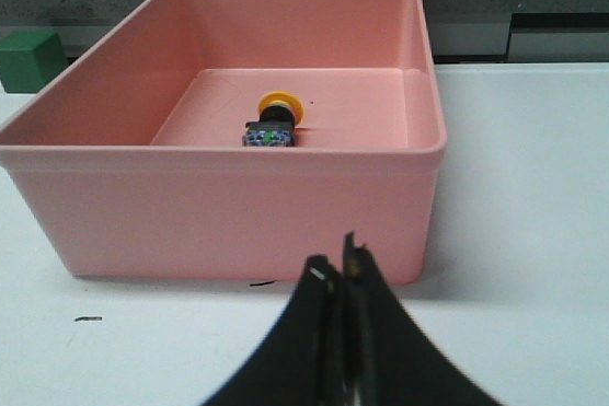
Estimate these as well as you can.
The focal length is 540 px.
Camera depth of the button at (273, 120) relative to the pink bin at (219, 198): farther.
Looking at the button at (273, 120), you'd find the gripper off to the right in this shot.
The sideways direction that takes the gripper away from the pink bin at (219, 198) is right.
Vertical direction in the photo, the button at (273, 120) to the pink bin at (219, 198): down.
